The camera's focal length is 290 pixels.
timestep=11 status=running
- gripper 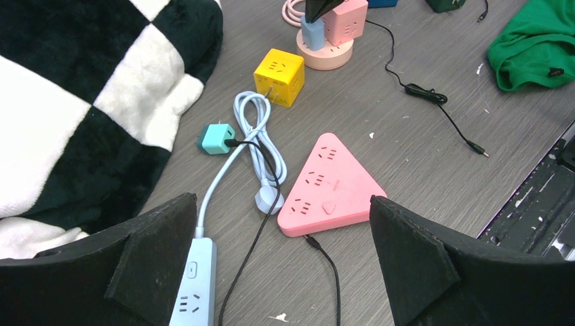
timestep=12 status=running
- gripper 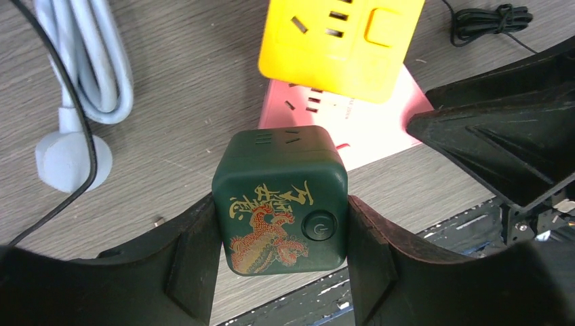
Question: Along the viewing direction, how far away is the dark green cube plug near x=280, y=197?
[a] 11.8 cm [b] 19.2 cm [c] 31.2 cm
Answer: a

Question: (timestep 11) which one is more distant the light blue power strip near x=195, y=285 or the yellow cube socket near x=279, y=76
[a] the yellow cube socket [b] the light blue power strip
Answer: a

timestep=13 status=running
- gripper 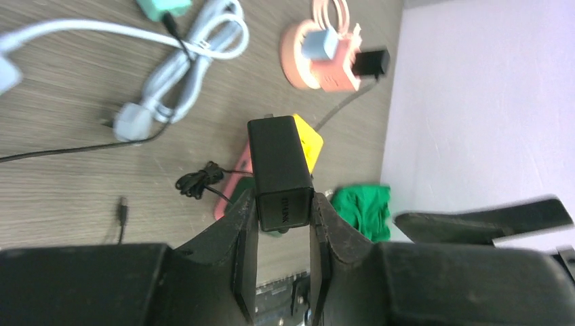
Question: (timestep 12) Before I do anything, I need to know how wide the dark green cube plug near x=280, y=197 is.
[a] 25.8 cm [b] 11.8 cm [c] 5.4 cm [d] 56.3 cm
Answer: c

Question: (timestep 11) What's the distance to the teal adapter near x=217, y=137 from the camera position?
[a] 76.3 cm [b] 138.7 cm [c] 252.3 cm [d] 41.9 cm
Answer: d

